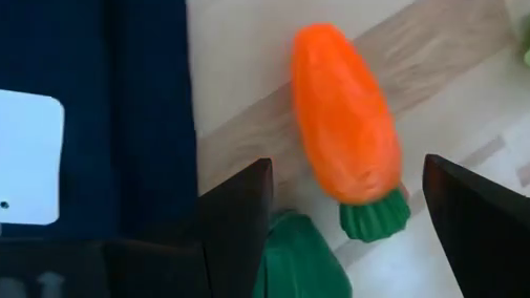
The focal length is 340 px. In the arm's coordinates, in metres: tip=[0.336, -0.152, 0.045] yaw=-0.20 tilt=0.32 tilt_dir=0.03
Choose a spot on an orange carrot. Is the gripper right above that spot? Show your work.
Orange carrot: pixel (345, 125)
Where the gripper would land: (327, 151)
Error right in the picture ~ 0.007 m
Error up in the picture ~ 0.011 m
Picture right, in the arm's axes = (cos(yaw), sin(yaw)) = (cos(-0.20), sin(-0.20)) = (0.980, -0.199)
Picture up, in the arm's axes = (-sin(yaw), cos(yaw)) = (0.199, 0.980)
Move = error right * picture right + error up * picture up = 0.007 * (0.980, -0.199) + 0.011 * (0.199, 0.980) = (0.009, 0.009) m
Target = tip + move = (0.336, -0.152) + (0.009, 0.009) = (0.345, -0.143) m
Length of the move = sqrt(0.009**2 + 0.009**2) = 0.013 m
Lined up (within 0.02 m)? 0.013 < 0.02, so yes
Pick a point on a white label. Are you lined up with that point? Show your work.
White label: pixel (16, 156)
Where the gripper would land: (327, 151)
Error right in the picture ~ -0.106 m
Error up in the picture ~ 0.002 m
Picture right, in the arm's axes = (cos(yaw), sin(yaw)) = (cos(-0.20), sin(-0.20)) = (0.980, -0.199)
Picture up, in the arm's axes = (-sin(yaw), cos(yaw)) = (0.199, 0.980)
Move = error right * picture right + error up * picture up = -0.106 * (0.980, -0.199) + 0.002 * (0.199, 0.980) = (-0.103, 0.023) m
Target = tip + move = (0.336, -0.152) + (-0.103, 0.023) = (0.233, -0.129) m
Length of the move = sqrt((-0.103)**2 + 0.023**2) = 0.106 m
Lined up (within 0.02 m)? 0.106 >= 0.02, so no
